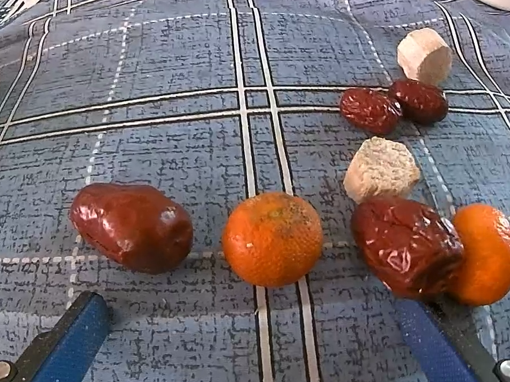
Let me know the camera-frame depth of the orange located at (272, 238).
3.9in
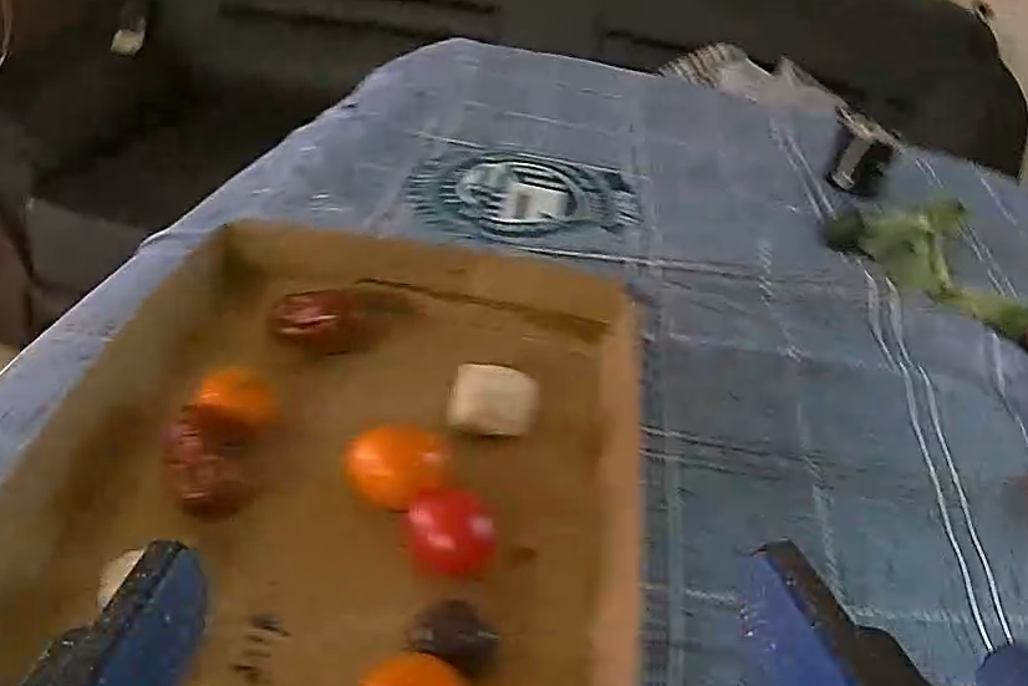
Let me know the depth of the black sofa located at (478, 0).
53.3in
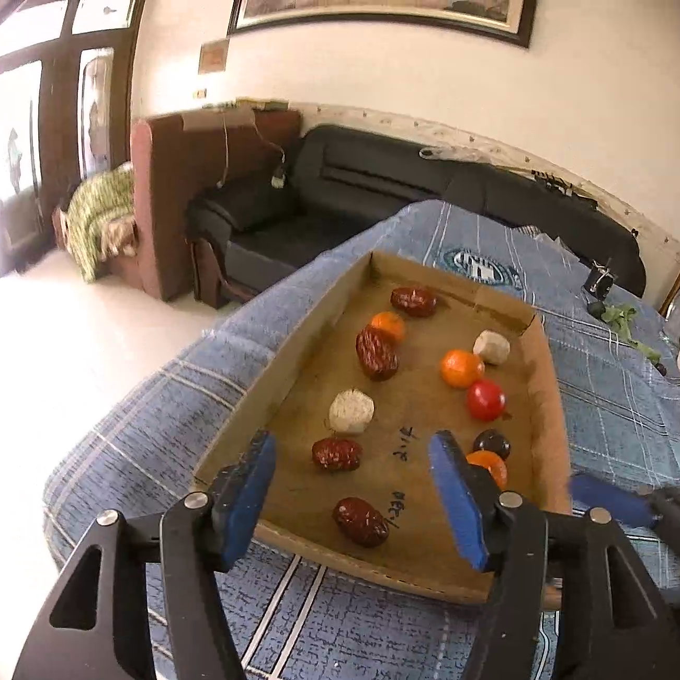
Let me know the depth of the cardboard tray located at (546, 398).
9.2in
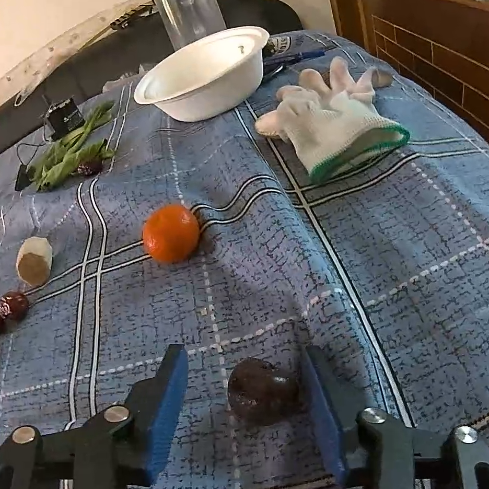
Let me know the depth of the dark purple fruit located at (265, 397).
4.3in
